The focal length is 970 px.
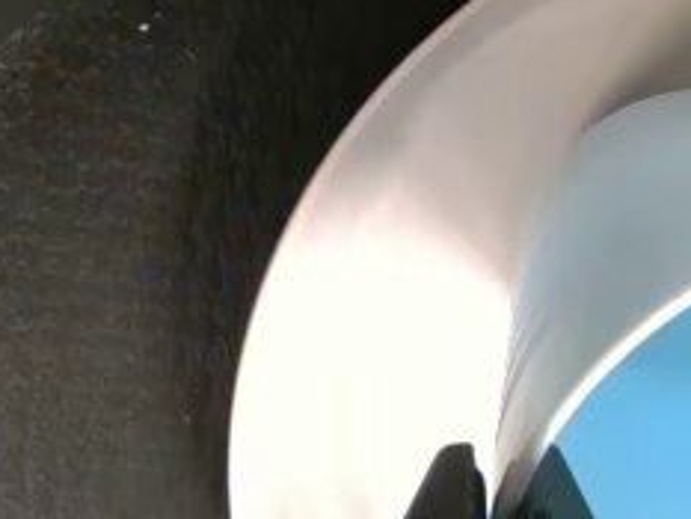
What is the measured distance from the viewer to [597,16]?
153 mm

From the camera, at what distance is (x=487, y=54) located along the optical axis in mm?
153

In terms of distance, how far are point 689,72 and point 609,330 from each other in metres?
0.094

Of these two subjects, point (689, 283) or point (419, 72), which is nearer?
point (689, 283)

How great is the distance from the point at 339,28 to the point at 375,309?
4.8 cm

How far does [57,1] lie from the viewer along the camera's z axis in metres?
0.153

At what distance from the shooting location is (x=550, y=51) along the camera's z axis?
15.5 centimetres

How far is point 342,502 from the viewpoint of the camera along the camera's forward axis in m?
0.174

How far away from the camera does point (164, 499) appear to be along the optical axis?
18.0 cm

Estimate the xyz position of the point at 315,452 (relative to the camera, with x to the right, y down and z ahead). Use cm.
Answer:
(-0.4, 3.2, 16.8)

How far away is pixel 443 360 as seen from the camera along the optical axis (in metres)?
0.172

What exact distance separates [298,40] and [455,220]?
4.0 centimetres

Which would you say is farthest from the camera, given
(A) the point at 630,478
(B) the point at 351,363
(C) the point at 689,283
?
(B) the point at 351,363

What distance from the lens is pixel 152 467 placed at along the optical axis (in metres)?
0.178

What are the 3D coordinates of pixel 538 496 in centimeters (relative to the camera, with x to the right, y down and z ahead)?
(1.6, 2.0, 8.1)

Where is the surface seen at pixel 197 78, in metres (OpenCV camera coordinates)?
(-0.023, -0.029, 0.160)

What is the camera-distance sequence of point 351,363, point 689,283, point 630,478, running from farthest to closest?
point 351,363, point 630,478, point 689,283

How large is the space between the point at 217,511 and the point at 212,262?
1.79 inches

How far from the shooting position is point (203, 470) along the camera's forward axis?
0.586ft

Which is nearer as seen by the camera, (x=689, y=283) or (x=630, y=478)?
(x=689, y=283)

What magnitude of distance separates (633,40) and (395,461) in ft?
0.278

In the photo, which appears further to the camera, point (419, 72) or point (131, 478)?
point (131, 478)

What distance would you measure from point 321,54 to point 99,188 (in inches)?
1.64
